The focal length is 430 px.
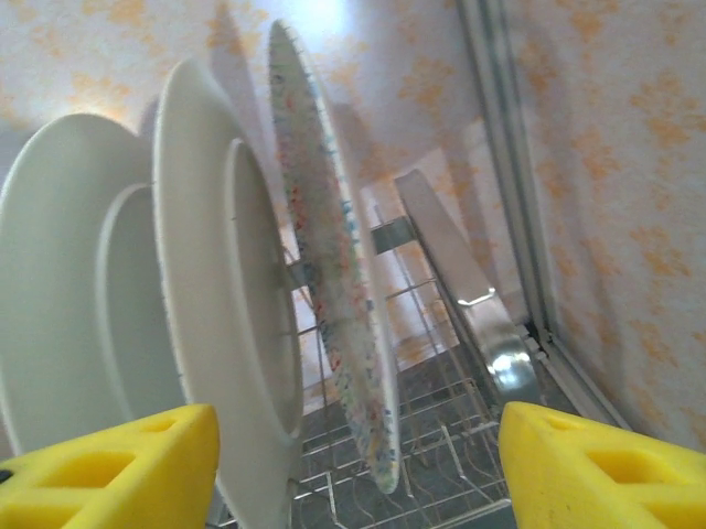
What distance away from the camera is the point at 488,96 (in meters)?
0.430

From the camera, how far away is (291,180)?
0.331 m

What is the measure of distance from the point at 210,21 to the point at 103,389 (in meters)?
0.324

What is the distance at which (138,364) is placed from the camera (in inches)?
7.81

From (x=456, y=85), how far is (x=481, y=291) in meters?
0.301

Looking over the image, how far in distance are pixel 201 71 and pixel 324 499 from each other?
52.5 cm

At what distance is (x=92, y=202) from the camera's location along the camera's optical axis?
195mm

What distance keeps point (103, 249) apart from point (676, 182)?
34.4 cm

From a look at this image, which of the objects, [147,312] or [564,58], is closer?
[147,312]

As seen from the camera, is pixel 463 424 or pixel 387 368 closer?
pixel 387 368

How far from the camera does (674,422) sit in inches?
17.67

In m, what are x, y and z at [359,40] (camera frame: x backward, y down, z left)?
(-0.400, -0.206, -0.001)

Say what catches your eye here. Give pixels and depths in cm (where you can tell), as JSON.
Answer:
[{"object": "metal frame post", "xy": [519, 198], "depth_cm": 50.8}, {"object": "colour-flecked plate", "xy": [331, 287]}]

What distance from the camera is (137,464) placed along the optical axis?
0.066 metres

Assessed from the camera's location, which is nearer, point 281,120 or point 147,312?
point 147,312

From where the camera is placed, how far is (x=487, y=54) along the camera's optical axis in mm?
405

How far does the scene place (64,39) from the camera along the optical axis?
0.352 meters

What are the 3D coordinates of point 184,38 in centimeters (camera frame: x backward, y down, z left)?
(-37.0, -19.3, 14.9)
